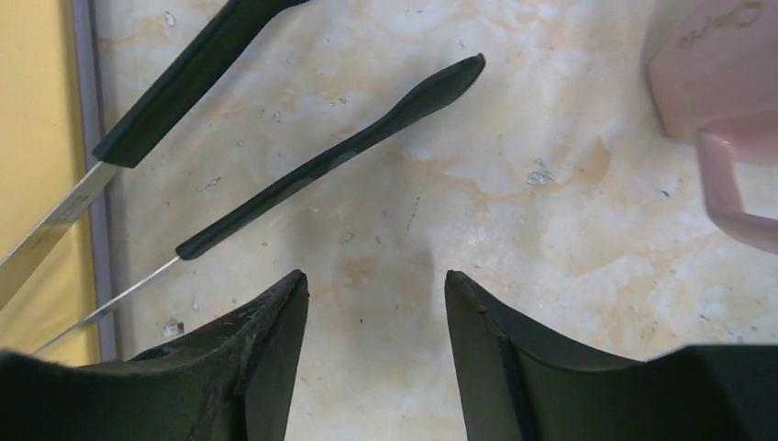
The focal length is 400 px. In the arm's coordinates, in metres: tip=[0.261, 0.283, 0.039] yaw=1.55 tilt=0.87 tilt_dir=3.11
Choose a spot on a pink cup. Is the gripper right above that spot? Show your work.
Pink cup: at (725, 101)
Going straight down, the gripper lands at: (378, 270)
Error right in the picture ≈ 0.112 m
Error up in the picture ≈ 0.060 m
Picture right, in the arm's axes = (cos(yaw), sin(yaw)) = (cos(1.55), sin(1.55)) = (0.021, 1.000)
Picture up, in the arm's axes = (-sin(yaw), cos(yaw)) = (-1.000, 0.021)
Move = error right × picture right + error up × picture up = 0.112 × (0.021, 1.000) + 0.060 × (-1.000, 0.021) = (-0.058, 0.113) m
Goal = tip + move = (0.261, 0.283) + (-0.058, 0.113) = (0.203, 0.396) m
Length of the move = √((-0.058)² + 0.113²) = 0.127 m
Lined up (within 0.02 m)? 0.127 ≥ 0.02, so no
